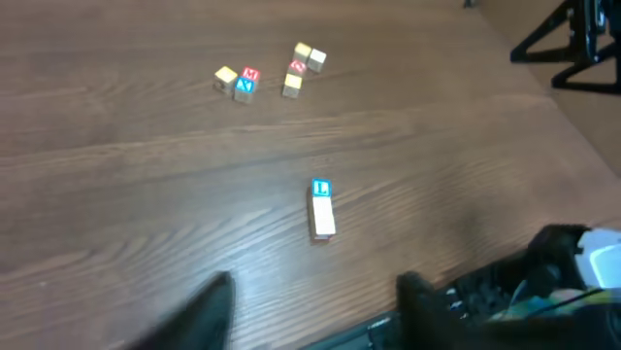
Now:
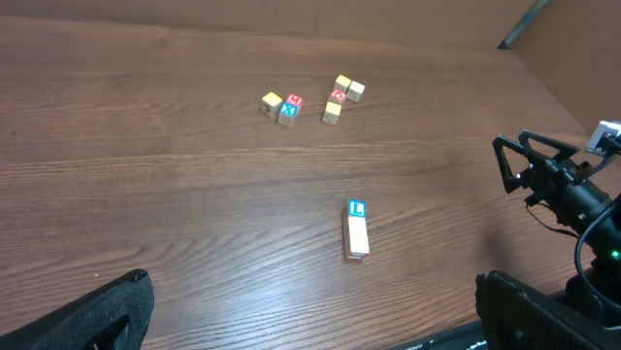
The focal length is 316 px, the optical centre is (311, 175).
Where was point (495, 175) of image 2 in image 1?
[459, 141]
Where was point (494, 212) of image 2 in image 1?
[458, 179]
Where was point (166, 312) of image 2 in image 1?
[126, 315]
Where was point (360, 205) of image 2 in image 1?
[324, 184]
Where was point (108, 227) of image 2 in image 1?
[51, 231]
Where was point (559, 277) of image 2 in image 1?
[517, 238]
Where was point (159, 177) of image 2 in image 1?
[106, 170]
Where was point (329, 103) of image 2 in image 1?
[288, 75]
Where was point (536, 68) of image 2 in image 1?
[500, 27]
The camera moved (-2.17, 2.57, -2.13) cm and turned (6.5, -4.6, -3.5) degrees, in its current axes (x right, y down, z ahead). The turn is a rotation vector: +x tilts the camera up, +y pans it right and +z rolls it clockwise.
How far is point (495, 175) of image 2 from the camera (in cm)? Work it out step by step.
In image 1: (459, 141)
Lens distortion: small
Corrected for the turn = (459, 141) rotated by (-6.5, 4.6, 3.5) degrees = (491, 187)
Disparity in y = 187 − 175 = 12 px
Pixels from centre = 187 − 175 = 12 px
Depth = (focal length × move down − pixels from centre × move ahead) / disparity = (316 × 2.57 − 12 × (-2.13)) / 12 = (812.12 − (-25.56)) / 12 = 837.68 / 12 = 69.8 cm
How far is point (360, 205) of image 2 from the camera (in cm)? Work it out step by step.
In image 1: (324, 184)
Lens distortion: small
Corrected for the turn = (324, 184) rotated by (-6.5, 4.6, 3.5) degrees = (348, 222)
Disparity in y = 222 − 205 = 17 px
Pixels from centre = 222 − 175 = 47 px
Depth = (focal length × move down − pixels from centre × move ahead) / disparity = (316 × 2.57 − 47 × (-2.13)) / 17 = (812.12 − (-100.11)) / 17 = 912.23 / 17 = 53.7 cm
